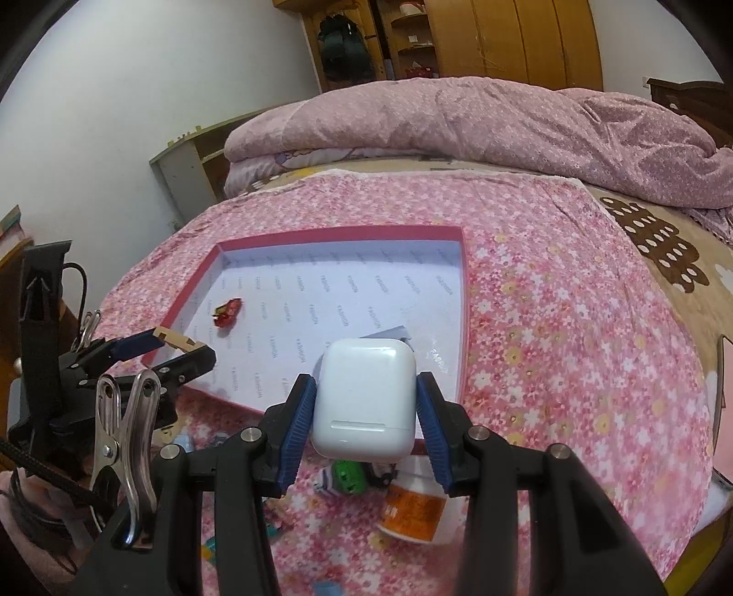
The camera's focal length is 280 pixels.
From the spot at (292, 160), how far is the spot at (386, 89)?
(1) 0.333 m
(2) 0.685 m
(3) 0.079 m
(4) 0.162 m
(1) 0.333 m
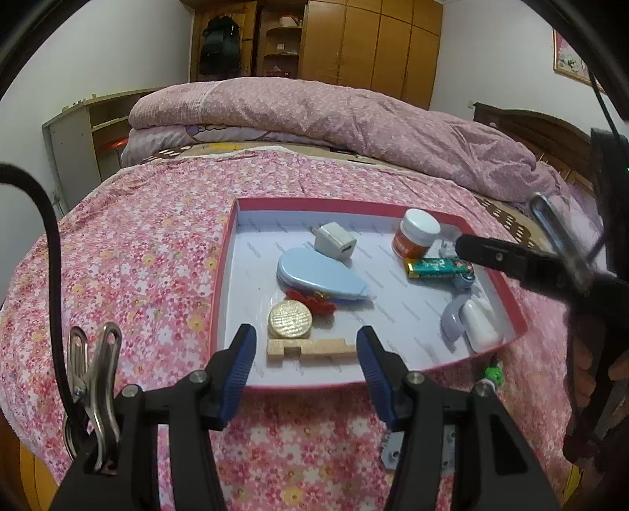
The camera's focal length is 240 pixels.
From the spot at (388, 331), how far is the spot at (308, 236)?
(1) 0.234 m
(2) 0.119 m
(2) 0.119 m
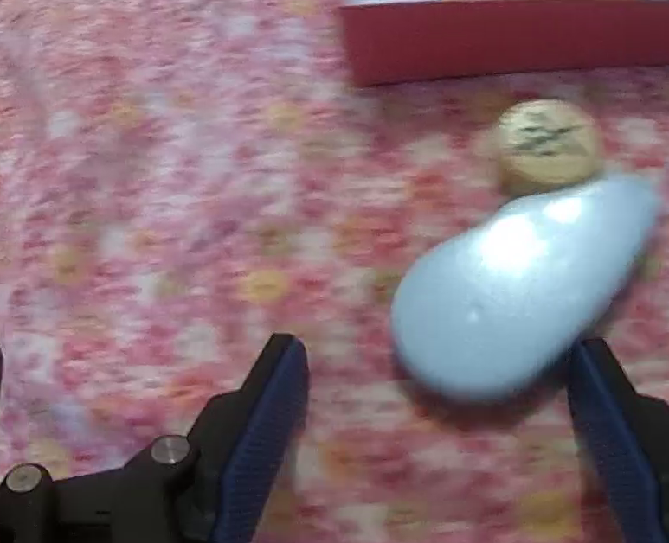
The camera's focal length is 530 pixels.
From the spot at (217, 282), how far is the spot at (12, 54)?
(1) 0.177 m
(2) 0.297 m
(1) 0.177 m
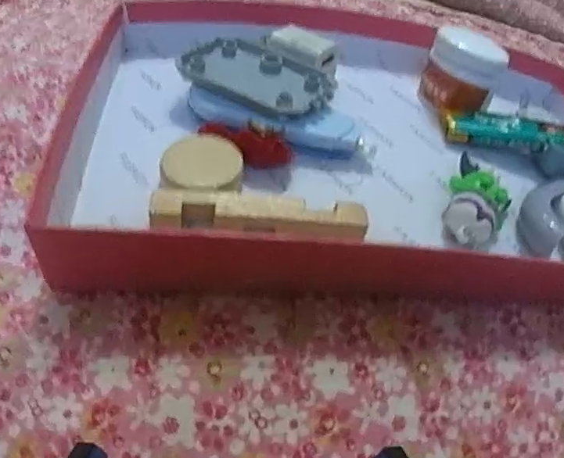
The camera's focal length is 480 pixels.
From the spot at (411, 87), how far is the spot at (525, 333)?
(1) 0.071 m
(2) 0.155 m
(2) 0.155 m
